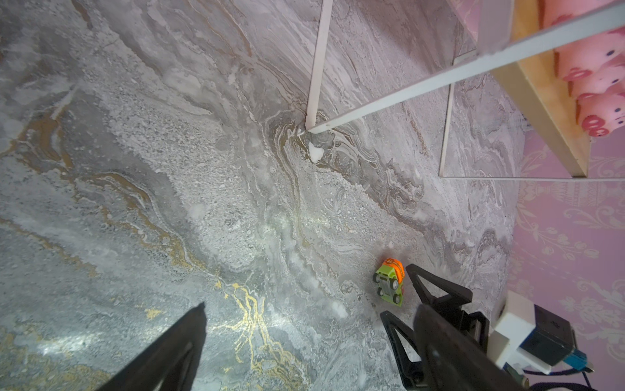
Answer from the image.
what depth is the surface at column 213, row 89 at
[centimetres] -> Depth: 17.9 cm.
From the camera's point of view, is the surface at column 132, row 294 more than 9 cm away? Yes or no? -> yes
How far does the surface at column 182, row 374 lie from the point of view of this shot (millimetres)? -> 80 mm.
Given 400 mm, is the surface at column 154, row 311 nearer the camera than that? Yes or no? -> yes
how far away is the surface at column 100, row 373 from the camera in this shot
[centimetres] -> 14.8 cm or so.
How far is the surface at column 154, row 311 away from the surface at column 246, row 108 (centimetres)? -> About 16.7 cm apart.
